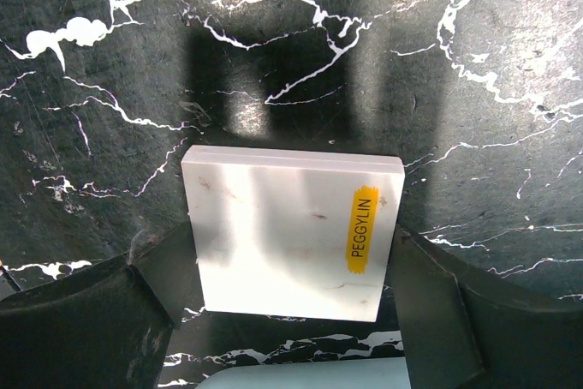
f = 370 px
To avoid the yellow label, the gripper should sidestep left.
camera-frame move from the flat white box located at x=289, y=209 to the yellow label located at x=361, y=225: 26 mm to the right, 6 mm down and 2 mm forward
